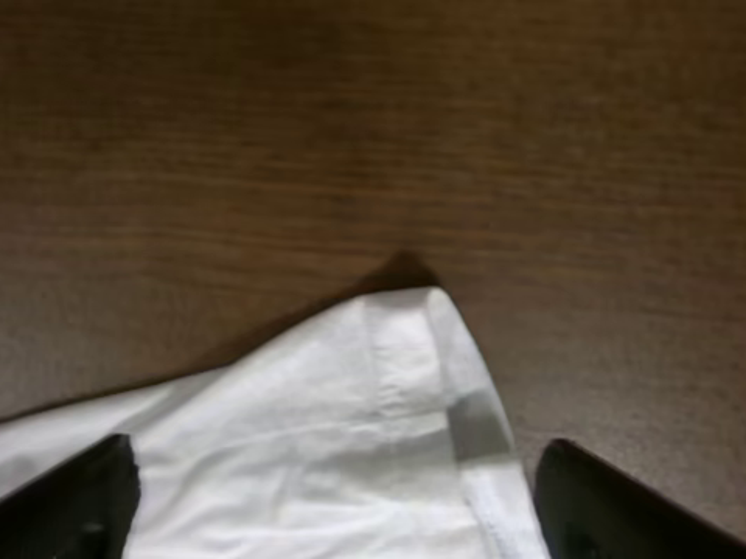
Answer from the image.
How far forward along the gripper's pointing direction does the white fabric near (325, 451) sit relative to the gripper's fingertips? Answer in a sentence.

I'd say 5.9 centimeters.

How far is the white fabric displaced sideways from the gripper fingers? Tell me briefly.

Roughly 0.4 centimeters to the left.

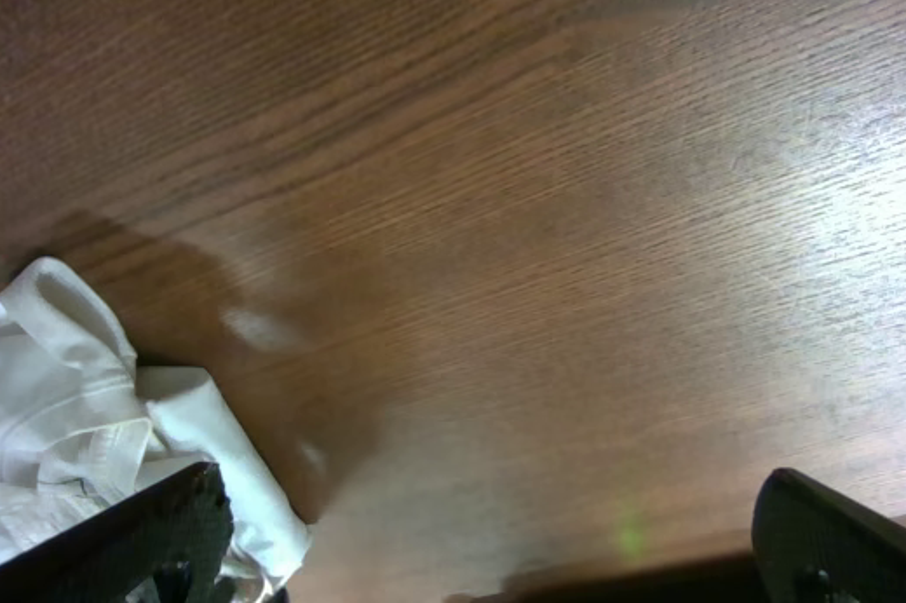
How far forward along the gripper's pointing direction does the white garment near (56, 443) sit relative to the gripper's fingertips? Answer in a sentence.

I'd say 12.8 centimeters.

How far is the white garment displaced sideways from the gripper fingers? Tell me briefly.

Roughly 19.8 centimeters to the left.

